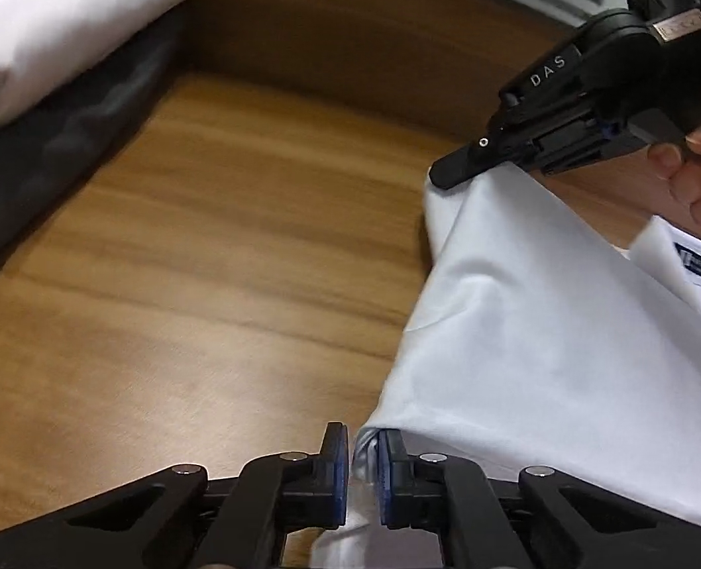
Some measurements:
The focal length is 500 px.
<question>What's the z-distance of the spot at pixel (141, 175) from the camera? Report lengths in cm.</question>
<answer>30 cm</answer>
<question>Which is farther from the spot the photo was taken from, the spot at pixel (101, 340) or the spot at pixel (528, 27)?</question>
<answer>the spot at pixel (528, 27)</answer>
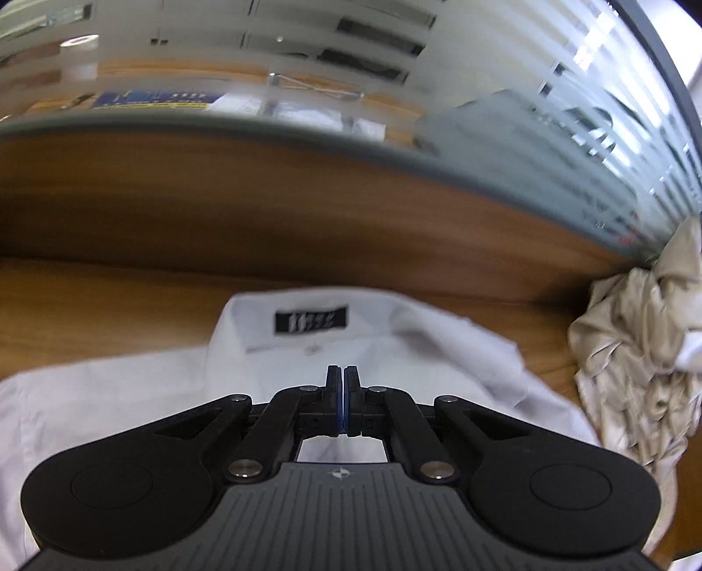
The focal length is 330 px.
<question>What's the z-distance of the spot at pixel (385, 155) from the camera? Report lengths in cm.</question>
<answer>20 cm</answer>
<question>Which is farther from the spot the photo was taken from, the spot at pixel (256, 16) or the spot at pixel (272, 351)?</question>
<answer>the spot at pixel (272, 351)</answer>
